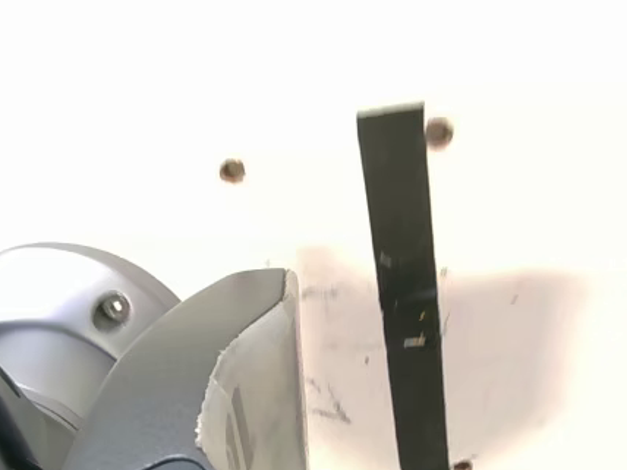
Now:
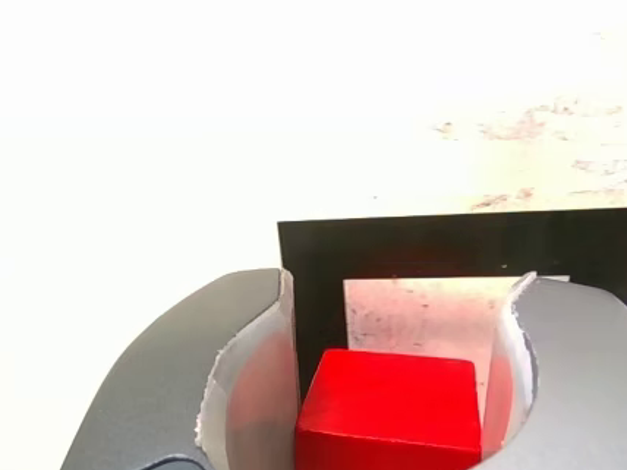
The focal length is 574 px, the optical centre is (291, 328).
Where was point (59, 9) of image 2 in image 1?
out of view
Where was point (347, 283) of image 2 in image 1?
out of view
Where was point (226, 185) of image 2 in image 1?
out of view
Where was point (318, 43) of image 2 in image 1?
out of view
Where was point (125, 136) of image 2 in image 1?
out of view
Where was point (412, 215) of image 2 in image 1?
out of view
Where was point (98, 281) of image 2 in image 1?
out of view
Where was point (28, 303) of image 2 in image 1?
out of view
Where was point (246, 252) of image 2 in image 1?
out of view
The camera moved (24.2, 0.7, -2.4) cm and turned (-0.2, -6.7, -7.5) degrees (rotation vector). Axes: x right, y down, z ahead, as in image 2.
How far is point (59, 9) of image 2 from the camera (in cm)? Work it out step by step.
Match in image 1: out of view, so can't triangulate
Depth by eye: about 14.9 cm
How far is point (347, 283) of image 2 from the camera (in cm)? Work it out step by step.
Match in image 1: out of view, so can't triangulate
Depth by eye: about 16.9 cm
